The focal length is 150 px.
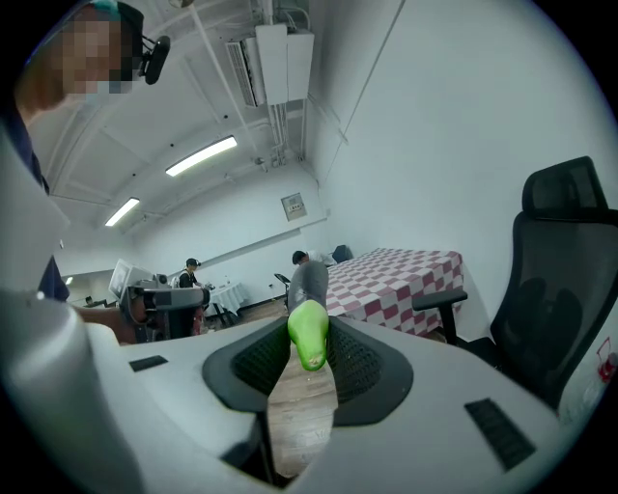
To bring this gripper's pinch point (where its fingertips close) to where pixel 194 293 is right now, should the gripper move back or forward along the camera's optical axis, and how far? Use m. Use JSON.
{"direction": "forward", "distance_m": 0.063}

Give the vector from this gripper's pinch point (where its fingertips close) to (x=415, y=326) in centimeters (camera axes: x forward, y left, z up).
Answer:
(54.8, -61.1, -40.8)

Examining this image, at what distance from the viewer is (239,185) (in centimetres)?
320.9

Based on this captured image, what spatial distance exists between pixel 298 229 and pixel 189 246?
2862mm

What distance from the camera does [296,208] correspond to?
10.869 ft

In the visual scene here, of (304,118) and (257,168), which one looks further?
(257,168)

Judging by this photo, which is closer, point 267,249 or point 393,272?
point 393,272

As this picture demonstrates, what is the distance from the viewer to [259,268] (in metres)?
3.28

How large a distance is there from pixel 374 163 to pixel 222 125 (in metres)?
2.42

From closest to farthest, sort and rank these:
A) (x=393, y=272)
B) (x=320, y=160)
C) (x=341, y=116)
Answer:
(x=393, y=272) → (x=341, y=116) → (x=320, y=160)

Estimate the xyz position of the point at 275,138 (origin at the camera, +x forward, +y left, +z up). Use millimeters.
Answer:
(2330, 623, 2002)

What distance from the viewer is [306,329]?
0.263ft

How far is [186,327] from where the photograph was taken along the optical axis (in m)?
0.17

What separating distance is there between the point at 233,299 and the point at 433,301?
9.694ft

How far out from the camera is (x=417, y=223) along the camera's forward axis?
94.8 cm

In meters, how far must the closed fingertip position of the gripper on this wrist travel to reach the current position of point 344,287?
0.88

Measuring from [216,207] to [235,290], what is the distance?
206.6cm

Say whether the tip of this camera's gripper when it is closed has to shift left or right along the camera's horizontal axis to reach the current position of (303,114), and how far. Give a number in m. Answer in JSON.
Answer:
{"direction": "left", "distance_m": 0.079}

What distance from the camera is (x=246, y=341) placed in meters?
0.07

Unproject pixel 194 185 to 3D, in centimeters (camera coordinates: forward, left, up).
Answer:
(268.8, 261.4, 136.7)

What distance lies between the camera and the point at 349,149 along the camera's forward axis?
1464mm

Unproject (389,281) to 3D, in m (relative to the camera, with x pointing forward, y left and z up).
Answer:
(0.748, -0.453, -0.202)

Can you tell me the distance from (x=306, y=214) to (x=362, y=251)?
65.37 inches

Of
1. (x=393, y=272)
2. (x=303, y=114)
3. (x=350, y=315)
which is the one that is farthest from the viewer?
(x=303, y=114)

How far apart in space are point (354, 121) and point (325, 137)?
85.5 centimetres

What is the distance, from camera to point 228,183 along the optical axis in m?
3.19

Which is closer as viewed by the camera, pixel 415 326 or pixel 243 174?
pixel 415 326
